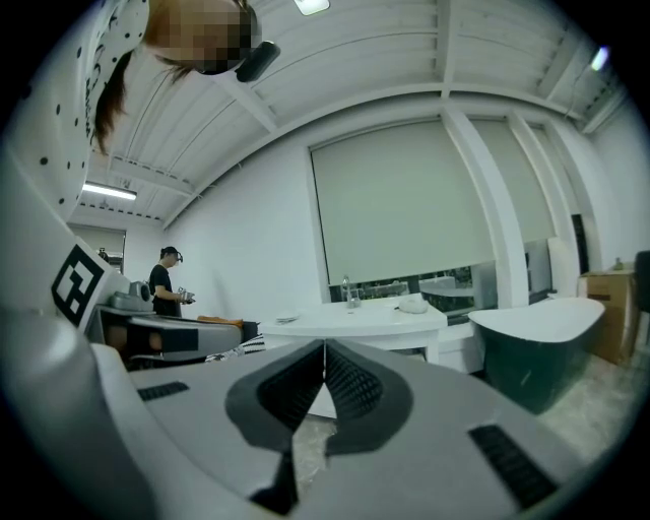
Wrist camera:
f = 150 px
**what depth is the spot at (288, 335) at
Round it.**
30 inches

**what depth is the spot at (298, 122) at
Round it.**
52 inches

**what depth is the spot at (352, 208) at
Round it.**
55 inches

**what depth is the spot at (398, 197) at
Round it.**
50 inches

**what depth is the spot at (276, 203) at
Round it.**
58 inches

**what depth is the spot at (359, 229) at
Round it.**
54 inches

